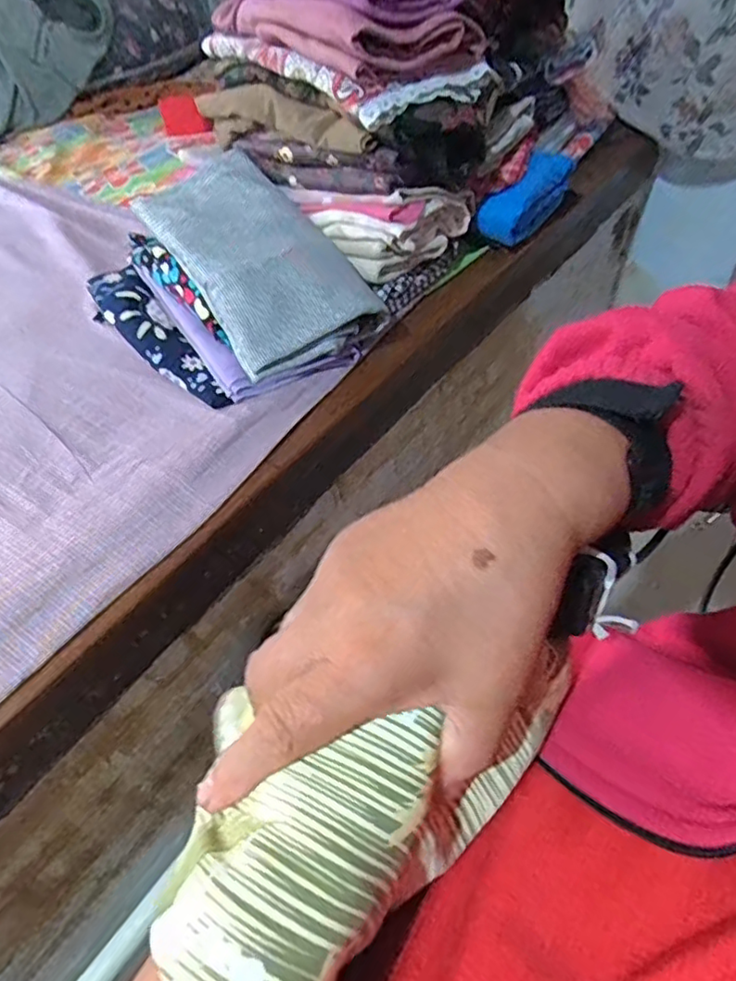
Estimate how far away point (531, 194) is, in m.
0.785
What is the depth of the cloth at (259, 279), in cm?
66.0
